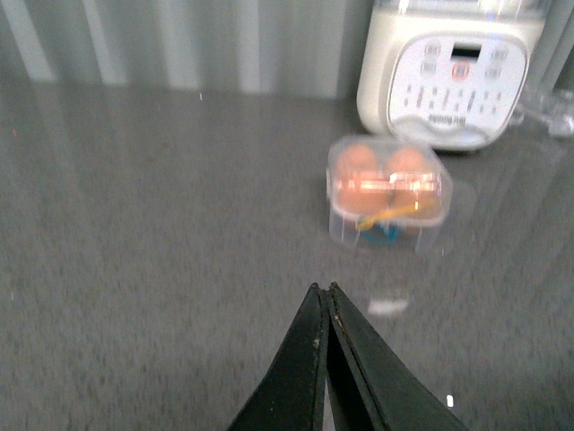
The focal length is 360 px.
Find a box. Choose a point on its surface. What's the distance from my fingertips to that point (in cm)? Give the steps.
Where the fingertips would meet: pixel (317, 296), depth ≈ 10.2 cm
Box: pixel (388, 192), depth ≈ 29.0 cm
Ahead = object depth − fingertip depth = 29.0 − 10.2 = 18.8 cm
Right of the fingertips ≈ 7.4 cm
Down from the fingertips ≈ -4.5 cm
Total distance = √(ahead² + right² + down²) = √(18.8² + 7.4² + (-4.5)²) = 20.7 cm
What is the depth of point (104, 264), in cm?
27.7
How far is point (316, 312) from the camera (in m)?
0.084
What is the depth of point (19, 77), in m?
0.735
